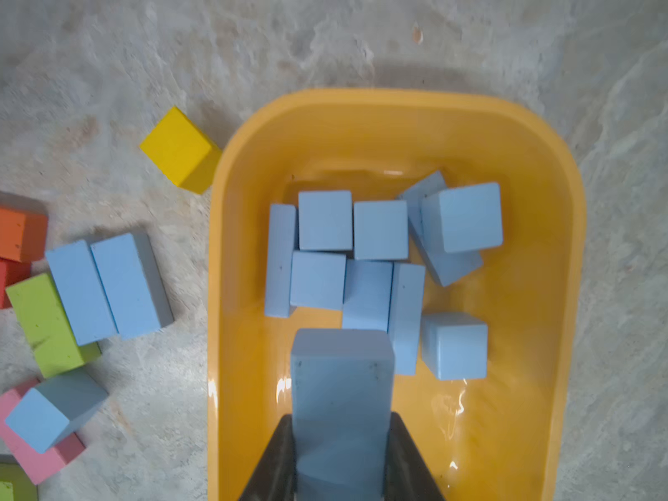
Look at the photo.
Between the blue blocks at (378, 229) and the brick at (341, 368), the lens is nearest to the brick.
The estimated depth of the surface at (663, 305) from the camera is 184 mm.
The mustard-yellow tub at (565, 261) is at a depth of 123 mm.
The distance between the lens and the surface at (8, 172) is 198 mm.
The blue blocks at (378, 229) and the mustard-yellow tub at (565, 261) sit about 87 mm from each other.
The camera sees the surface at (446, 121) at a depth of 131 mm.
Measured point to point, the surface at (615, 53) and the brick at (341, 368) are 253 mm apart.
